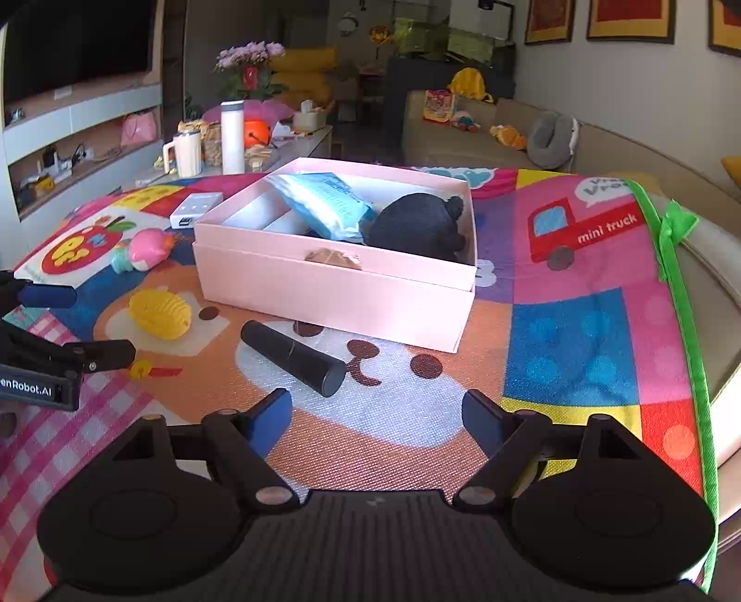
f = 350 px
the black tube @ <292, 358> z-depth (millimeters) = 197
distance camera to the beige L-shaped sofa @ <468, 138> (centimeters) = 156
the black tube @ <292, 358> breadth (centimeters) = 2
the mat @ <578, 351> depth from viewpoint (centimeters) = 22
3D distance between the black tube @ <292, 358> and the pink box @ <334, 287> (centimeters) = 5
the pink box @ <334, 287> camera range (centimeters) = 22
